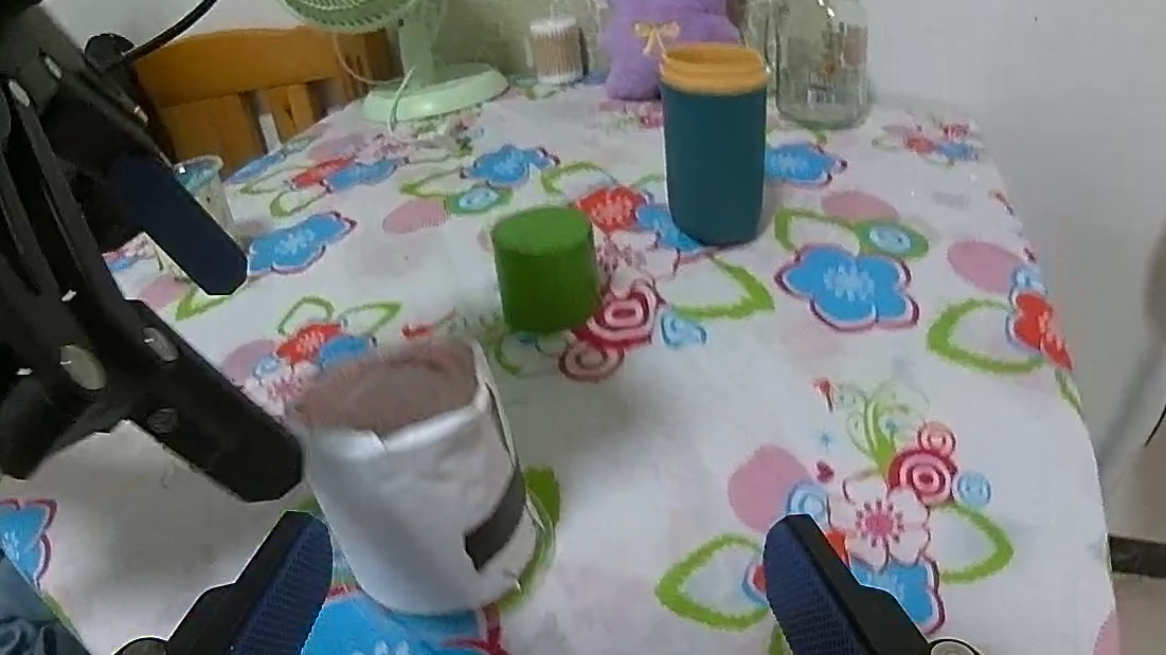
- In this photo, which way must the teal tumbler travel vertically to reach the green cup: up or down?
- down
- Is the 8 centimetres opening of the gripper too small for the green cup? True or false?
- false
